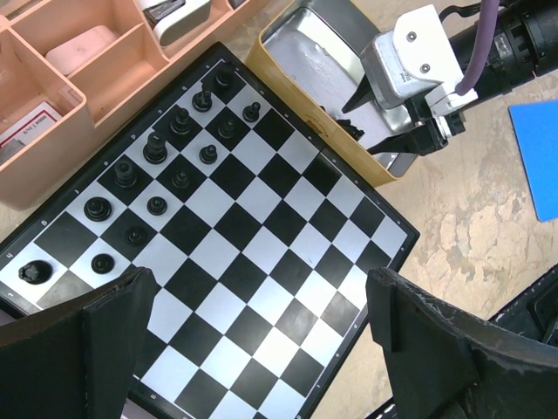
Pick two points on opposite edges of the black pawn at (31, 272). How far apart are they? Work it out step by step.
Physical span ≈ 2.4 cm
Edge pixels: (18, 272), (51, 272)
Span in pixels = 51 − 18 = 33 px
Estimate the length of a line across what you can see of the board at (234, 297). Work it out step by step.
Physical span ≈ 27.9 cm
Edge pixels: (92, 161), (327, 386)
Span in pixels = √((327 − 92)² + (386 − 161)²) = 325 px
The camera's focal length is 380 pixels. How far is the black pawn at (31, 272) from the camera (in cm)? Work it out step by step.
Distance = focal length × physical span ÷ span in pixels = 380 × 2.4 ÷ 33 = 27.6 cm
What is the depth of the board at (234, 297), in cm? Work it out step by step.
Distance = focal length × physical span ÷ span in pixels = 380 × 27.9 ÷ 325 = 32.6 cm
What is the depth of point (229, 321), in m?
0.316
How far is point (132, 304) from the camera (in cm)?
12.4
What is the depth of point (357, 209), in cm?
37.7
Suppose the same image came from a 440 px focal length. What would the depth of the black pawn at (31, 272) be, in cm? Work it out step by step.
Distance = focal length × physical span ÷ span in pixels = 440 × 2.4 ÷ 33 = 32.0 cm
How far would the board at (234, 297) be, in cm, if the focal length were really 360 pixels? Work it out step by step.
Distance = focal length × physical span ÷ span in pixels = 360 × 27.9 ÷ 325 = 30.9 cm
